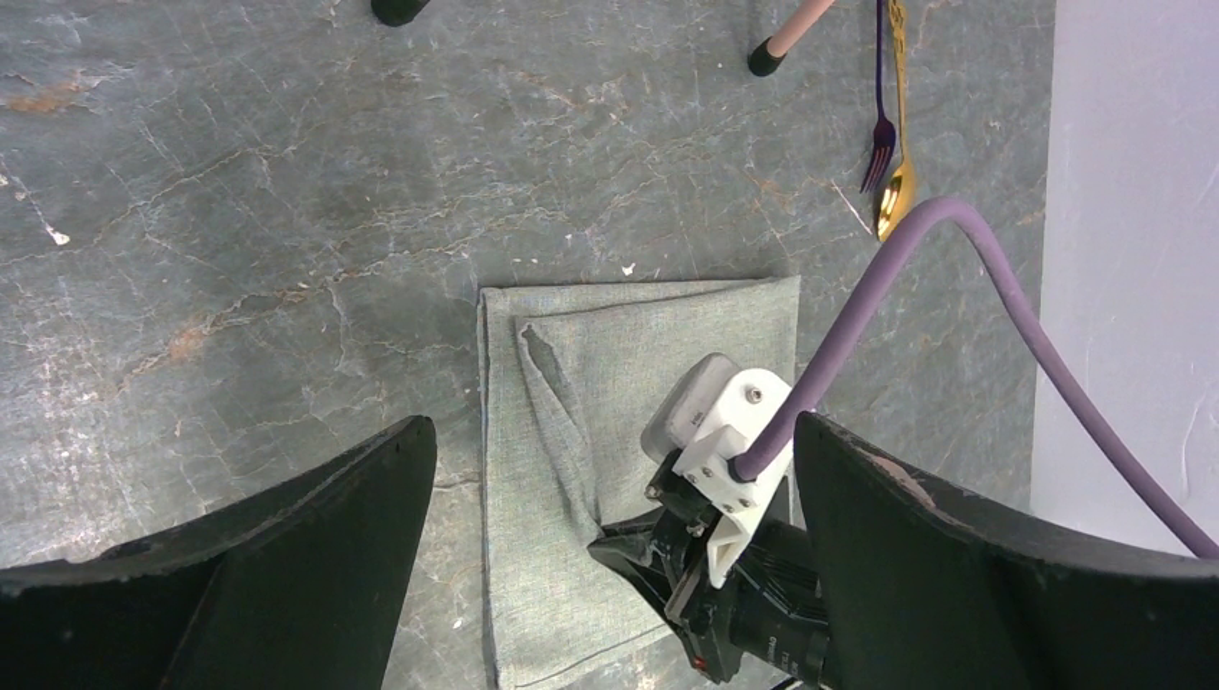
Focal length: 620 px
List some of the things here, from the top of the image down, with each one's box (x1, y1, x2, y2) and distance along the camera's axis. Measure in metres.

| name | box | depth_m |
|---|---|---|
| gold spoon | [877, 0, 917, 242] | 0.522 |
| dark purple fork | [860, 0, 896, 193] | 0.515 |

